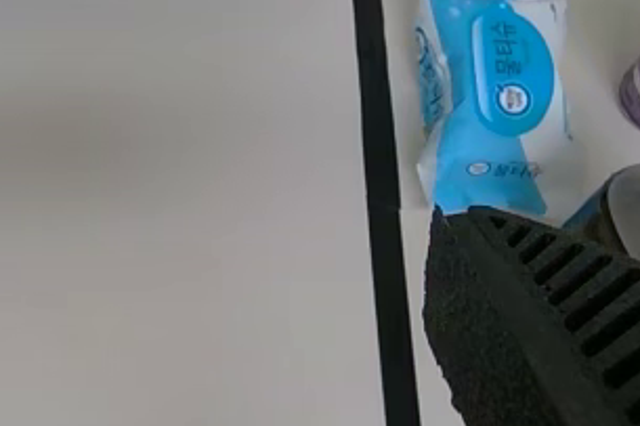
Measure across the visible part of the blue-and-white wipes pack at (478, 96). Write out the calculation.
Physical size ~ 7.9 cm
Endpoints: (421, 97), (564, 95)
Apparent size = sqrt((564 - 421)**2 + (97 - 95)**2) = 143 px
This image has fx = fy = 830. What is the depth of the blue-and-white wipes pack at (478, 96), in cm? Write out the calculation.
Depth = focal length * physical size / apparent size = 830 * 7.9 / 143 = 45.9 cm
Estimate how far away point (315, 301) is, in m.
0.450
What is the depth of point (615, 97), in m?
0.506
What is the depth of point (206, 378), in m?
0.432
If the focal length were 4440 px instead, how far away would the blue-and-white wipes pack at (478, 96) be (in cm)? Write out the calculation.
Depth = focal length * physical size / apparent size = 4440 * 7.9 / 143 = 245.3 cm
